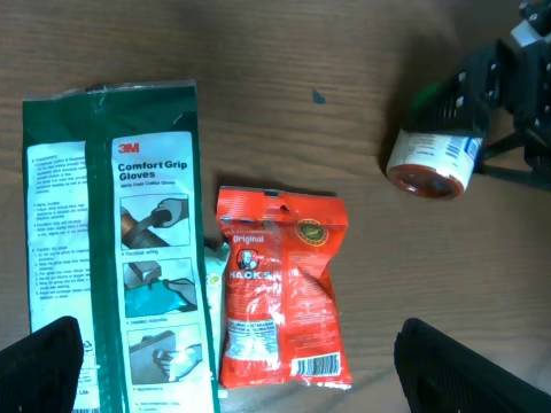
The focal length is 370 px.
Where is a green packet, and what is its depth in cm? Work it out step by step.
Location: (110, 137)
Opposite edges: (28, 259), (202, 246)
Apparent size = √((202 - 28)² + (259 - 246)²) = 174 px
Actual size ≈ 13.1 cm
Depth = focal length · actual size / apparent size = 370 · 13.1 / 174 = 27.9 cm
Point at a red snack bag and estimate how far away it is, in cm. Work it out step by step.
Location: (284, 228)
Opposite edges: (282, 192), (286, 381)
Apparent size = √((286 - 282)² + (381 - 192)²) = 189 px
Actual size ≈ 15.3 cm
Depth = focal length · actual size / apparent size = 370 · 15.3 / 189 = 30.0 cm
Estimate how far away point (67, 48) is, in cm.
30.9
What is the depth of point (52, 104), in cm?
29.8
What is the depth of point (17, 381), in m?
0.073
